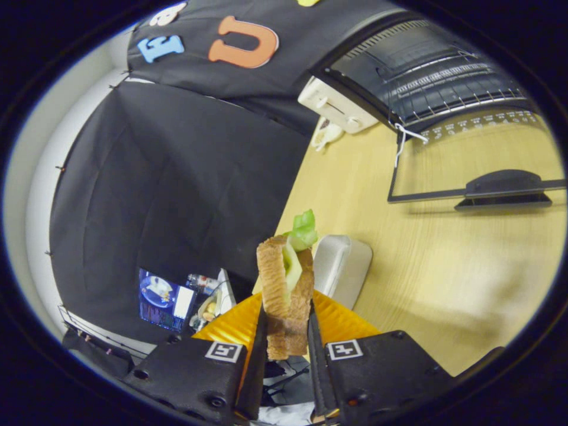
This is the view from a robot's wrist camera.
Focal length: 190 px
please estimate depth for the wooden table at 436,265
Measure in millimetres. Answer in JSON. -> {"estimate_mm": 137}
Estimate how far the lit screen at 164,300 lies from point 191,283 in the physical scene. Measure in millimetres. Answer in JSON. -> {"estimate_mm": 214}
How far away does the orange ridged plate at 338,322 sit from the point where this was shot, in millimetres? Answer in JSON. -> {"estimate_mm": 85}
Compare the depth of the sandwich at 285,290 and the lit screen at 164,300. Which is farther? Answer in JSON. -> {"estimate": "lit screen"}
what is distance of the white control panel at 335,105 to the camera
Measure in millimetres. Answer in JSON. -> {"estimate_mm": 290}
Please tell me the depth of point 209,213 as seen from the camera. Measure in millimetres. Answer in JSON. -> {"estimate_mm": 1017}
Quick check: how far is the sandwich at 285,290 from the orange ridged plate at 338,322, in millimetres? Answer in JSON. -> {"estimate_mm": 37}
